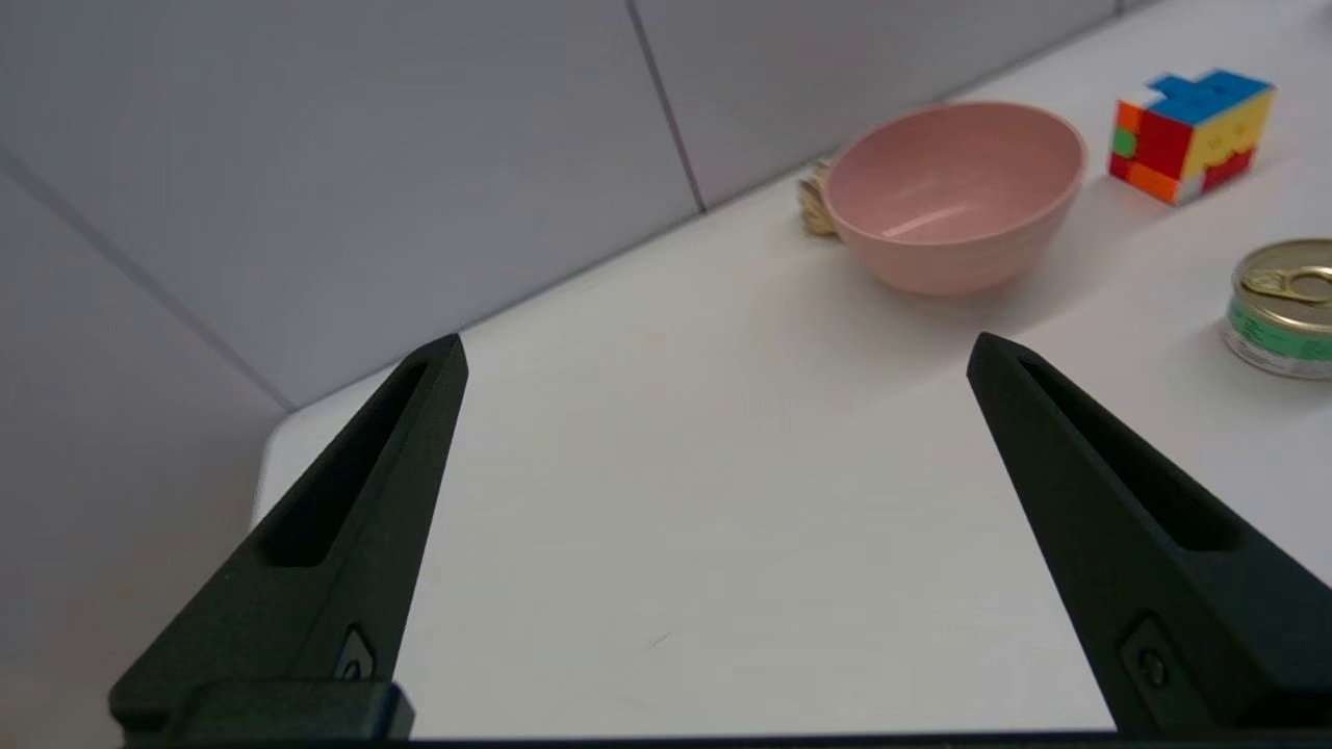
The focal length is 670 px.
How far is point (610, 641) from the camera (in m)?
0.351
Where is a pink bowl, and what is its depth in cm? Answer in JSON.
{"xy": [954, 185], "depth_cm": 46.5}
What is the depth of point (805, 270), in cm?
49.6
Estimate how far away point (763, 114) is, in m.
0.545
